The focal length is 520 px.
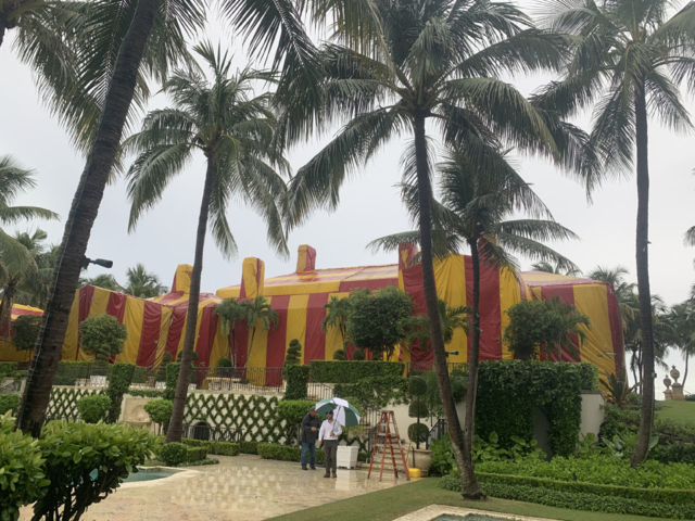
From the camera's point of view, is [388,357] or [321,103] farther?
[388,357]

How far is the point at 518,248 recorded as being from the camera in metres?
13.8

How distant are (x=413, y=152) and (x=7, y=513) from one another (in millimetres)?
10228

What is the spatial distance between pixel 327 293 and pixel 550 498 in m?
19.0

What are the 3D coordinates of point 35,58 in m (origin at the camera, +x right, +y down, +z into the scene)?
(-5.27, -3.42, 8.80)

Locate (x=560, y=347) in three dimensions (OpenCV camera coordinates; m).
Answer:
(8.02, 3.28, 19.59)

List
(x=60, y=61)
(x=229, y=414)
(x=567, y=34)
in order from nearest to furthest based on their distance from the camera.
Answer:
(x=60, y=61) → (x=567, y=34) → (x=229, y=414)

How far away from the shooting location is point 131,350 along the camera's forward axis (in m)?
29.0

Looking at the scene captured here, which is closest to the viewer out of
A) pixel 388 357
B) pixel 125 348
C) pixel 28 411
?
pixel 28 411

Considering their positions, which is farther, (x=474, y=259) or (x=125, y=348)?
(x=125, y=348)

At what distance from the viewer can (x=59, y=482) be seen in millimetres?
4320

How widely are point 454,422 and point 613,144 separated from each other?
772cm

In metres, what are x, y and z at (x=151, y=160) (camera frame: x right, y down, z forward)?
(-4.97, -2.54, 13.21)

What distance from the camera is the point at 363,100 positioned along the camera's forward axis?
10.4 meters

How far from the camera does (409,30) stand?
32.9ft

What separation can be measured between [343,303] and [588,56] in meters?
15.5

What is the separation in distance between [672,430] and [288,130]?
11.8 meters

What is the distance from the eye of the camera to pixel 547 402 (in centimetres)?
1307

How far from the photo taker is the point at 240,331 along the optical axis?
2933 centimetres

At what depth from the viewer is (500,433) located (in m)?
13.1

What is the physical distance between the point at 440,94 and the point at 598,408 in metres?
9.73

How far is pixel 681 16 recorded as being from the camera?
9539 millimetres

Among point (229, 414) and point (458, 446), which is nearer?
point (458, 446)
